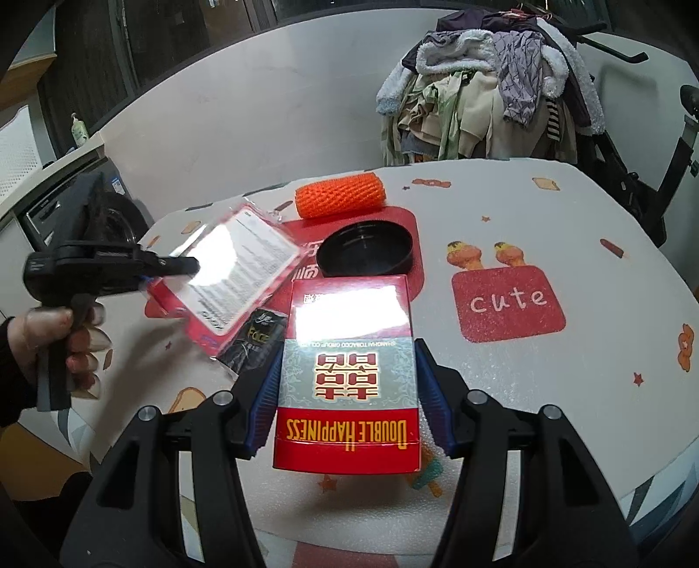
From the viewpoint of this photo, the red box at (347, 372) is 10.1 centimeters away.
From the viewpoint of this photo, pixel (155, 313) is 29.3 centimeters away.
From the viewpoint of this photo, the dark sachet at (258, 345) is 19.7 centimeters away.
From the viewpoint of this photo, the black lid at (365, 254) is 27.4 centimeters away.
